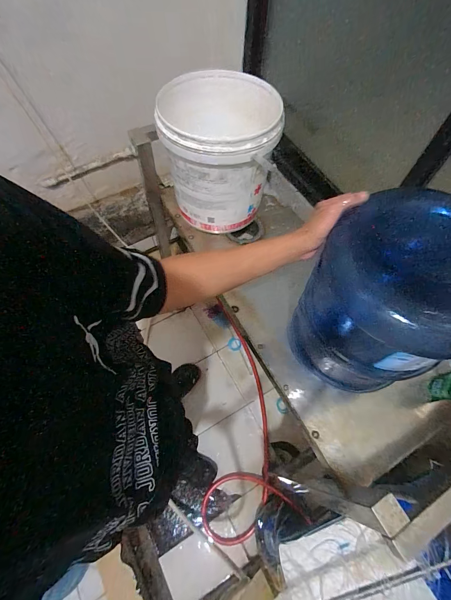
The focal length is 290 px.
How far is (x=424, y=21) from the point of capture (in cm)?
58.4

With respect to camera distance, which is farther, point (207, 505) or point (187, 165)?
point (207, 505)

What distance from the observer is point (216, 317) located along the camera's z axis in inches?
59.80

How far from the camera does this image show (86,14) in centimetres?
78.5

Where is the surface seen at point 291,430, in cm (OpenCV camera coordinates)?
(29.9, 59.6, 130.5)

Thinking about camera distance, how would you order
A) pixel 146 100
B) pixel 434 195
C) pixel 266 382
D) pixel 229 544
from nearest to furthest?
pixel 434 195 → pixel 146 100 → pixel 229 544 → pixel 266 382

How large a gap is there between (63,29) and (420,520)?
4.545 ft

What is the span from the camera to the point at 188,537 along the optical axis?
114.3 centimetres

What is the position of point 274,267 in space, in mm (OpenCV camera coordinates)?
(78, -52, 455)

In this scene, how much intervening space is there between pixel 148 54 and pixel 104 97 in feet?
0.804

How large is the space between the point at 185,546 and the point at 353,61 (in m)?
1.689

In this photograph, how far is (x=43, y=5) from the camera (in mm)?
774

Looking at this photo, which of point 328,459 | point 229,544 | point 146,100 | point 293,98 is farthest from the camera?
point 229,544

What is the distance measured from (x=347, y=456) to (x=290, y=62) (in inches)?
39.70

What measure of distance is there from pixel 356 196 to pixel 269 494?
1213mm

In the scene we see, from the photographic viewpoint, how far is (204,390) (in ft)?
4.590

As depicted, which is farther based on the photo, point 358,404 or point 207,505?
point 207,505

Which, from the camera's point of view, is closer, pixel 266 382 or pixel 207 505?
pixel 207 505

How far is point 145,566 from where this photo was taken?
110.6cm

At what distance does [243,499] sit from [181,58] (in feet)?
5.431

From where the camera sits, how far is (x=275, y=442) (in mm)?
1315

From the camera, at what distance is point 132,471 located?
0.393 m

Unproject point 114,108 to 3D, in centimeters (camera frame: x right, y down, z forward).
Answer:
(-40.7, -70.5, 105.3)
